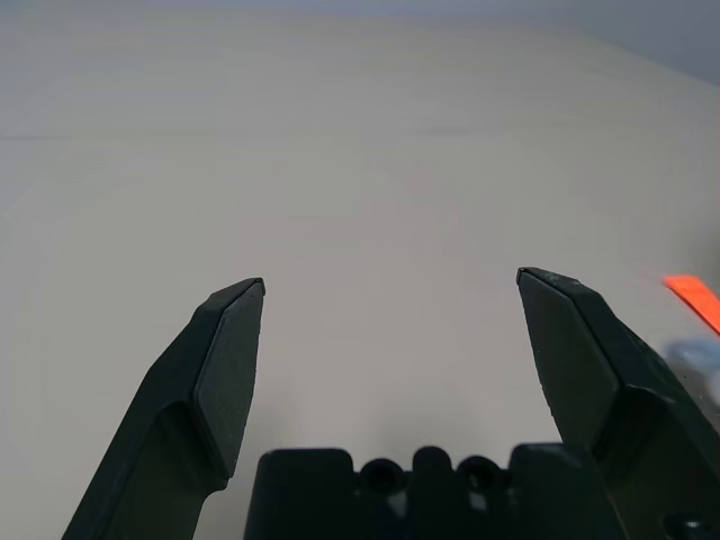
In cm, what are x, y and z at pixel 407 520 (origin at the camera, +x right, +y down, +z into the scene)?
(0.7, 3.4, 6.0)

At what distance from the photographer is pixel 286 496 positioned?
64mm

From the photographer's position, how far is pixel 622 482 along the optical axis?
0.08 meters

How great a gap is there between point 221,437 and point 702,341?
27.9 cm

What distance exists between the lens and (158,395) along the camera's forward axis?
7.8cm

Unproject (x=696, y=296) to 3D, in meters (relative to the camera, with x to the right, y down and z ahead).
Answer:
(0.214, 0.017, 0.281)

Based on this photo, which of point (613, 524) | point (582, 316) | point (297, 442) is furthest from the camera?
point (297, 442)

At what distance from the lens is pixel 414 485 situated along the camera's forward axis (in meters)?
0.06

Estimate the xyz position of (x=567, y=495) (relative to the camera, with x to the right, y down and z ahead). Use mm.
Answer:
(29, 31, 61)

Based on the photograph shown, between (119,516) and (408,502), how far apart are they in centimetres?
4.1

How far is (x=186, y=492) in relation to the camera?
82mm

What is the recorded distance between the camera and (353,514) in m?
0.06

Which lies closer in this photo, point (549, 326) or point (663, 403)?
point (663, 403)

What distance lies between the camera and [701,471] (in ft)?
0.21

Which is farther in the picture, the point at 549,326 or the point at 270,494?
the point at 549,326

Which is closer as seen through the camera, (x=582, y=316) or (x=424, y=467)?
(x=424, y=467)

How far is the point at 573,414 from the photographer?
9.1 cm

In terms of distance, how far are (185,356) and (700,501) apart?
8.9cm

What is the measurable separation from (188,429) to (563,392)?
77mm

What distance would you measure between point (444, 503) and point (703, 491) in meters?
0.04

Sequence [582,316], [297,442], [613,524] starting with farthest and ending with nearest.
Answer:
[297,442]
[582,316]
[613,524]

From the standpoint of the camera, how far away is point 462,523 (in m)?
0.06
